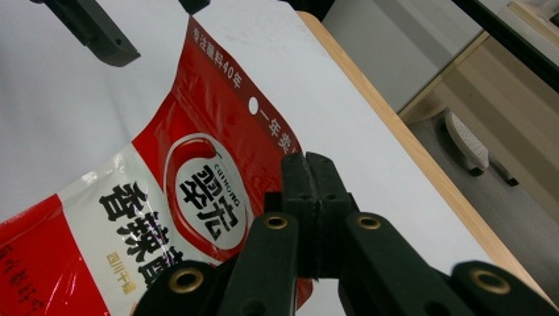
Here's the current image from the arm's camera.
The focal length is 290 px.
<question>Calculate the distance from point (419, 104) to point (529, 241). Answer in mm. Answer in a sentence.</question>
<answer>distance from point (419, 104) to point (529, 241) is roughly 947 mm</answer>
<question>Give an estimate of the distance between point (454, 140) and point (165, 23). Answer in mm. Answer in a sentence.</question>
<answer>The real-world distance between point (454, 140) and point (165, 23) is approximately 1816 mm.</answer>
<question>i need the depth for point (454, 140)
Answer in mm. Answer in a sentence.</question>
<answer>From the viewpoint of this photo, point (454, 140) is 1724 mm away.</answer>
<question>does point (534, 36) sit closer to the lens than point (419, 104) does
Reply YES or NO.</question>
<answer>YES.</answer>
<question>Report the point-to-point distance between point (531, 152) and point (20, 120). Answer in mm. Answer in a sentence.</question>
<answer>Point (20, 120) lies at a distance from point (531, 152) of about 1505 mm.</answer>
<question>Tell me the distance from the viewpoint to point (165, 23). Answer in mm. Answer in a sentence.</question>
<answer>From the lens, point (165, 23) is about 370 mm away.</answer>
